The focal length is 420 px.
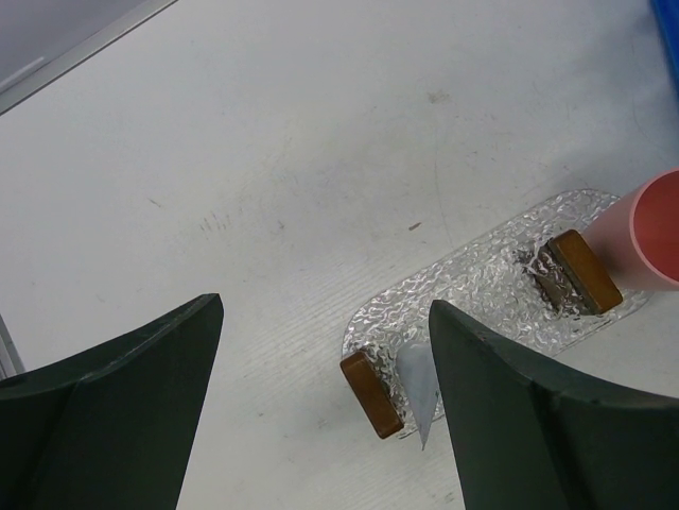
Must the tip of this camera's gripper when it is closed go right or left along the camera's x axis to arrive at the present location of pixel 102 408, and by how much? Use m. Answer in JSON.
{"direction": "left", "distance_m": 0.039}

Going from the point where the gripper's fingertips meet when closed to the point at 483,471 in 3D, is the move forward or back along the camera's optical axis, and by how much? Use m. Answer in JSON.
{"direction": "back", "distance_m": 0.057}

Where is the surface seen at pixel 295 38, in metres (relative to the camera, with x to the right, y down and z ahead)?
(-0.043, -0.229, 0.429)

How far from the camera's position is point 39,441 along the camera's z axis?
0.200ft

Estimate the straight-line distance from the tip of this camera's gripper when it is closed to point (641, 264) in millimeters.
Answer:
222

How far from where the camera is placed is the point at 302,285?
387 mm

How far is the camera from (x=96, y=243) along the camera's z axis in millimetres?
418

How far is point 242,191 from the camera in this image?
408 millimetres

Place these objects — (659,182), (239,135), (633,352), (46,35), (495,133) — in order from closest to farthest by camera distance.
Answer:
(659,182) → (633,352) → (495,133) → (239,135) → (46,35)

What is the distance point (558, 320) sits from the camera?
0.35 m

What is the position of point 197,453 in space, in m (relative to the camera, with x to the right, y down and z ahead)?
(-0.126, 0.174, 0.373)

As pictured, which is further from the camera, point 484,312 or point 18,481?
point 484,312

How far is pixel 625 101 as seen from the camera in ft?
1.25

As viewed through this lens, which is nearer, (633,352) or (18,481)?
(18,481)

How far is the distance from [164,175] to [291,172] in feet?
0.43

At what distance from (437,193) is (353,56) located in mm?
165

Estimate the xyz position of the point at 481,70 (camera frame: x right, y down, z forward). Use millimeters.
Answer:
(139, -183, 401)

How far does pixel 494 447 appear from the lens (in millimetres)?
86

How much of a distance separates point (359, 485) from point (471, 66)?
399 millimetres

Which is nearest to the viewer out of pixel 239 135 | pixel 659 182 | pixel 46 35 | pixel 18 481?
pixel 18 481

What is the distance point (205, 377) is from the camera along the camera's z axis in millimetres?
134

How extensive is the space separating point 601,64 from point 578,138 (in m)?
0.08

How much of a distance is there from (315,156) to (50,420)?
1.197 ft

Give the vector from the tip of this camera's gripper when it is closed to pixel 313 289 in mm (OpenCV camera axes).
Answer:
(-17, 10, 236)

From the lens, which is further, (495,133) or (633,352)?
(495,133)

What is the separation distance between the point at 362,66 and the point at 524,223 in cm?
21.9

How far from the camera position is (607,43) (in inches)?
15.38
